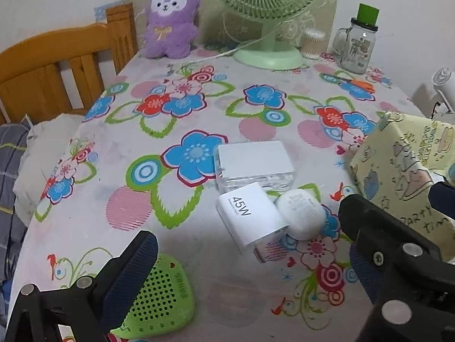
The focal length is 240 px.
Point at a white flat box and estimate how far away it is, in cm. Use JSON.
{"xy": [255, 161], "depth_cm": 24.9}
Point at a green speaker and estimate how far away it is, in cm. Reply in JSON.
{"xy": [157, 300], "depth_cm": 16.3}
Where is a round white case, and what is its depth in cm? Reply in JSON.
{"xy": [301, 212], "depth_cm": 22.0}
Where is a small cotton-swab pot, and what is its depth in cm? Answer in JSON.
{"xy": [312, 42], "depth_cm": 54.0}
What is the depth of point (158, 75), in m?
0.44
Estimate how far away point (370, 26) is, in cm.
44.4
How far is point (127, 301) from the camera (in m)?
0.07
